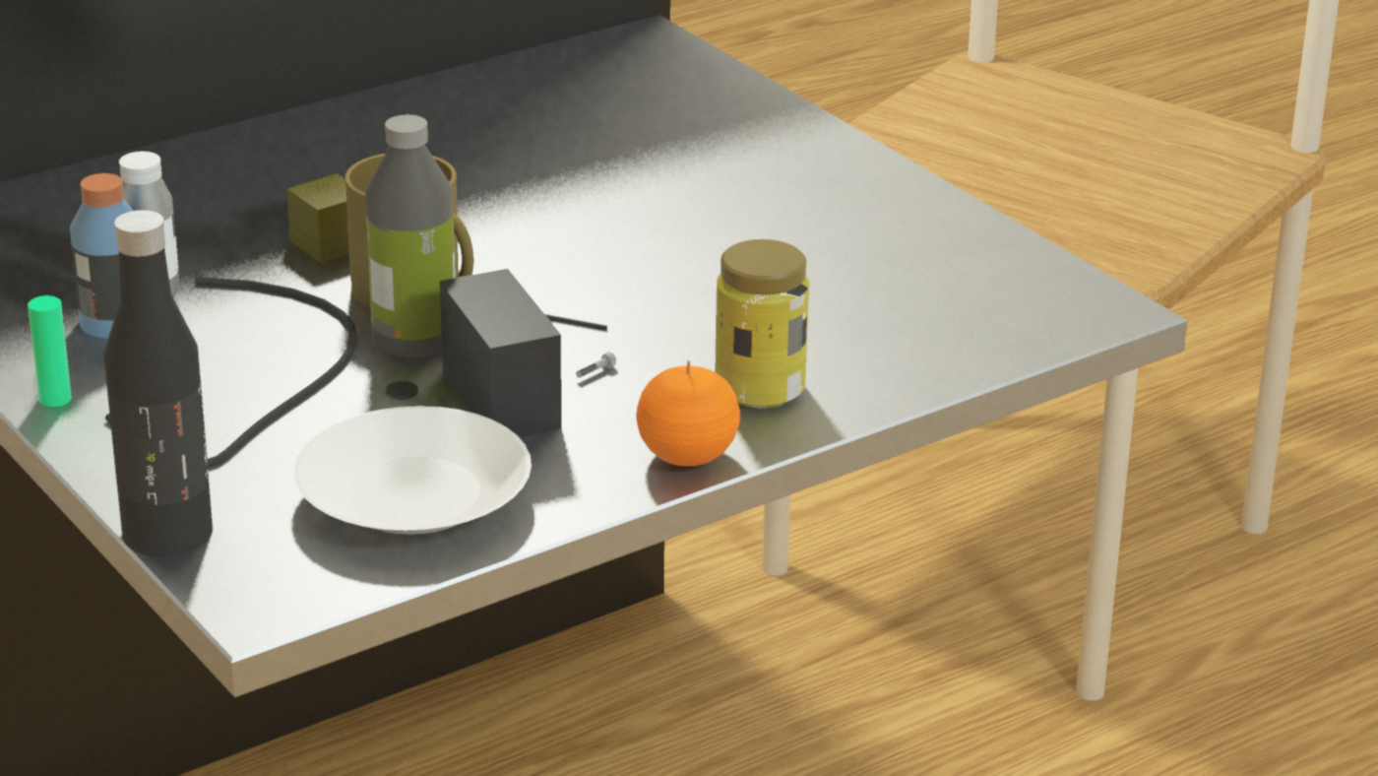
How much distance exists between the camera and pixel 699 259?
89.10 inches

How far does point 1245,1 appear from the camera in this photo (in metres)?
4.471

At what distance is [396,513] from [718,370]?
27.5 centimetres

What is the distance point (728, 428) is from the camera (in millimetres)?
1968

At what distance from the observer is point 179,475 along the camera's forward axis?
1860mm

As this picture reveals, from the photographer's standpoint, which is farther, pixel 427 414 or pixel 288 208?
pixel 288 208

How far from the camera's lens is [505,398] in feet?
6.573

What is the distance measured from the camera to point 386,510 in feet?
6.334

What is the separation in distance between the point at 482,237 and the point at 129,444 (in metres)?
0.510

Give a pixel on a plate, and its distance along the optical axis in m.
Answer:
(412, 469), 1.977 m

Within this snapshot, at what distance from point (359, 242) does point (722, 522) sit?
1056 mm

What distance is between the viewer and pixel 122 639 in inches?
103.91

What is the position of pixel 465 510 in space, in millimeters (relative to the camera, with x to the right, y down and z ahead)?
(-151, 82, 1932)

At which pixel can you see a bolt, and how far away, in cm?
(605, 361), 210.4 cm

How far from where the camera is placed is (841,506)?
3180 mm

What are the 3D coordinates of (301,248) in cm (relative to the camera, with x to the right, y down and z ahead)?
(-30.6, -11.0, 226.8)

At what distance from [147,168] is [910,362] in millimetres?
587

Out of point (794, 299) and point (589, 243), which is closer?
point (794, 299)
